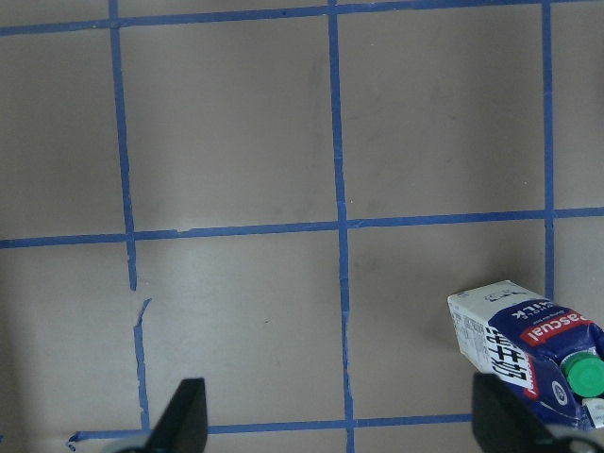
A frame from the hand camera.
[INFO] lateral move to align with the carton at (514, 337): 16 cm to the right
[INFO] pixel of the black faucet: not found
